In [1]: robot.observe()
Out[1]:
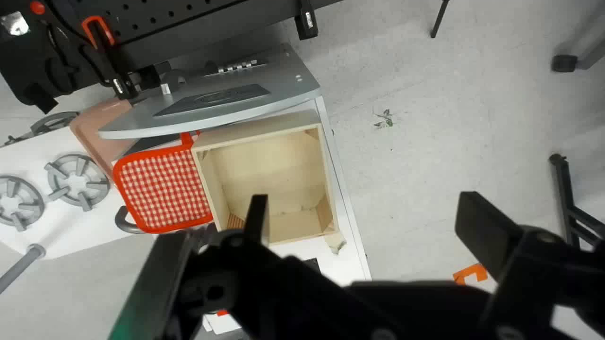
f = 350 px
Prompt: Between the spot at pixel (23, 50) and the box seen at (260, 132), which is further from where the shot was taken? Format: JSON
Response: {"answer": "spot at pixel (23, 50)"}

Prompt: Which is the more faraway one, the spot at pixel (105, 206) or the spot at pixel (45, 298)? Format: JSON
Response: {"answer": "spot at pixel (45, 298)"}

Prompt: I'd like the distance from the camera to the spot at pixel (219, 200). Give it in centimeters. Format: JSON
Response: {"answer_cm": 39}

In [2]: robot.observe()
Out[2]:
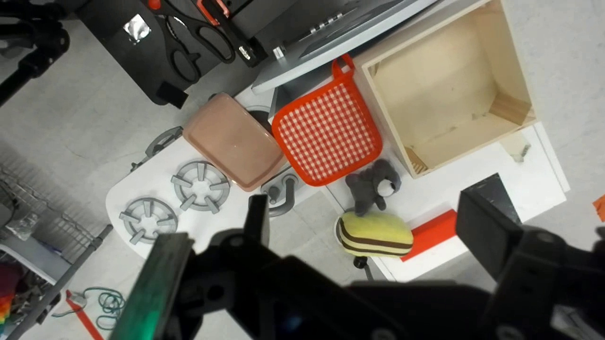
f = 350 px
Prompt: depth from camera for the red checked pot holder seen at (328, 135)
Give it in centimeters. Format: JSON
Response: {"answer_cm": 40}

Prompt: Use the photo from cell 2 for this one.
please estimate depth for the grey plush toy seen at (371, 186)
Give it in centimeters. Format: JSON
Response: {"answer_cm": 40}

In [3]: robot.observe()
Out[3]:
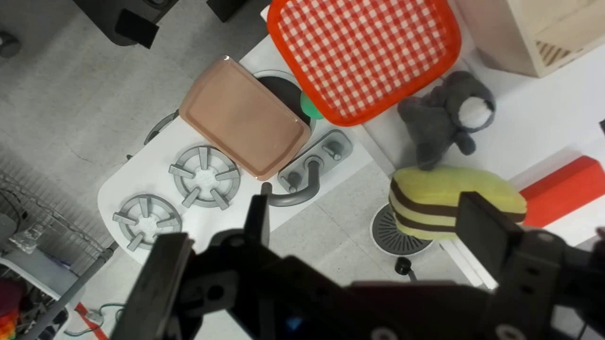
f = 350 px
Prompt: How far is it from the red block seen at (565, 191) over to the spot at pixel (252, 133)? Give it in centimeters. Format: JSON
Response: {"answer_cm": 50}

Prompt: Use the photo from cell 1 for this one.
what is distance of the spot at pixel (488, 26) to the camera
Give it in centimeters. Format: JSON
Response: {"answer_cm": 114}

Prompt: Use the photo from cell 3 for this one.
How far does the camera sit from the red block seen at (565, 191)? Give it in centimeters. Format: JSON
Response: {"answer_cm": 26}

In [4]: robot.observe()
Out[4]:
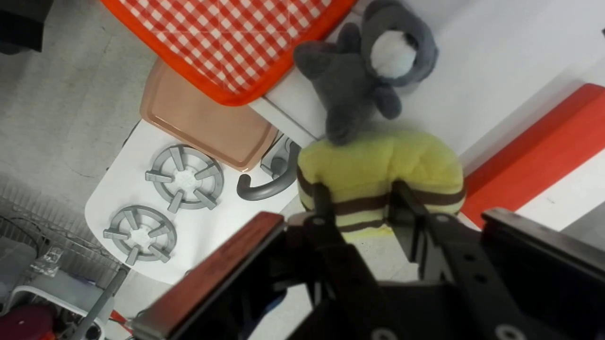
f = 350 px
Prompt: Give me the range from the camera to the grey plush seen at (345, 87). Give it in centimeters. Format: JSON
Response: {"answer_cm": 16}

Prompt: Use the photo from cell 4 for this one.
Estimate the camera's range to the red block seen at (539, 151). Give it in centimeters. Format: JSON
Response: {"answer_cm": 19}

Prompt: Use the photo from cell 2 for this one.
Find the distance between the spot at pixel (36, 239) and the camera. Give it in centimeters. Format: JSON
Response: {"answer_cm": 128}

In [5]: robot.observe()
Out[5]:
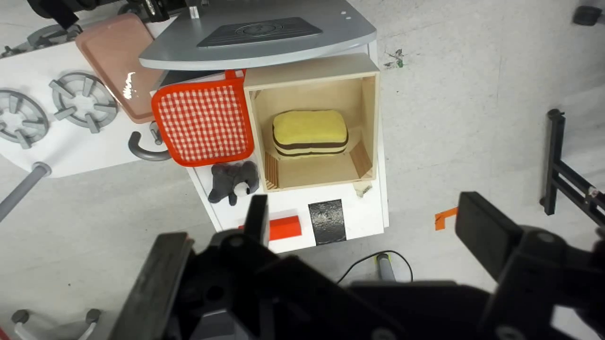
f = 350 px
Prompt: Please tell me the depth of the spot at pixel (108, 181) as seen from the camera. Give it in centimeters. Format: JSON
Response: {"answer_cm": 144}

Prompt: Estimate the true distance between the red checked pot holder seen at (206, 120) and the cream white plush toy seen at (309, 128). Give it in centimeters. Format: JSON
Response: {"answer_cm": 12}

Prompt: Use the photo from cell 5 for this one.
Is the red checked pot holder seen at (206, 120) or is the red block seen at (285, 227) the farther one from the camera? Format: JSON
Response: {"answer": "red block"}

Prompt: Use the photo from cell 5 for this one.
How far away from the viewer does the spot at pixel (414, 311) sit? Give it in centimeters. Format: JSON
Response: {"answer_cm": 9}

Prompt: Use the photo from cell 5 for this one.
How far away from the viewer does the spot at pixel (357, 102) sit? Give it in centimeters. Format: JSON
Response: {"answer_cm": 40}

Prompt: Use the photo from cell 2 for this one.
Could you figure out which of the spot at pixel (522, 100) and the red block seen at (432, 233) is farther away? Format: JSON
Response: {"answer": "red block seen at (432, 233)"}

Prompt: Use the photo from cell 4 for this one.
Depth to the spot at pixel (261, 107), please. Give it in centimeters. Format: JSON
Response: {"answer_cm": 19}

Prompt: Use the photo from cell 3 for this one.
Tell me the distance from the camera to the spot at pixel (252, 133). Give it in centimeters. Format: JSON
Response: {"answer_cm": 65}

